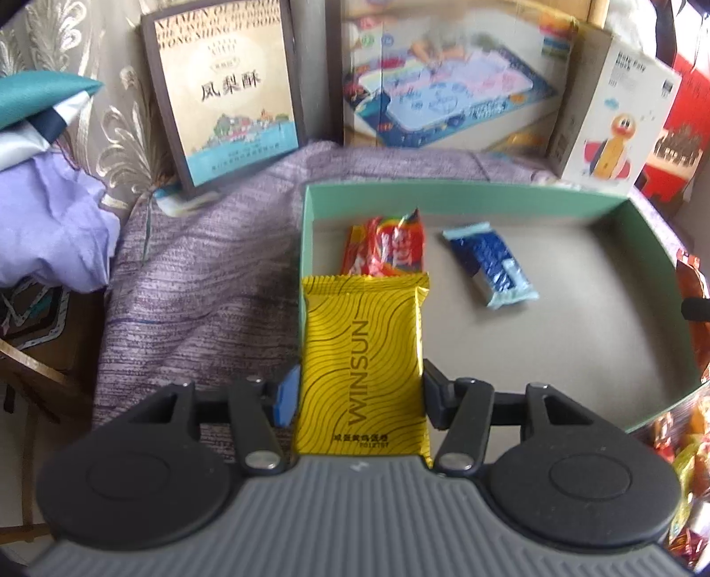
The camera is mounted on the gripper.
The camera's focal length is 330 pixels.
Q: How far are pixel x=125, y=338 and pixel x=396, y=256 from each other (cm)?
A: roughly 24.2 cm
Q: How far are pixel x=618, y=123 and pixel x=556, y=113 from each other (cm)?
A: roughly 9.8 cm
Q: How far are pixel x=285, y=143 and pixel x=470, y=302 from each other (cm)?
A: roughly 28.9 cm
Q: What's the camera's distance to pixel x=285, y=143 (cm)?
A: Roughly 37.9 cm.
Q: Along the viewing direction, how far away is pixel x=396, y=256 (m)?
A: I'd say 0.263 m.
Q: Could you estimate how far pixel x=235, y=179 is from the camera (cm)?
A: 36.6 cm from the camera.
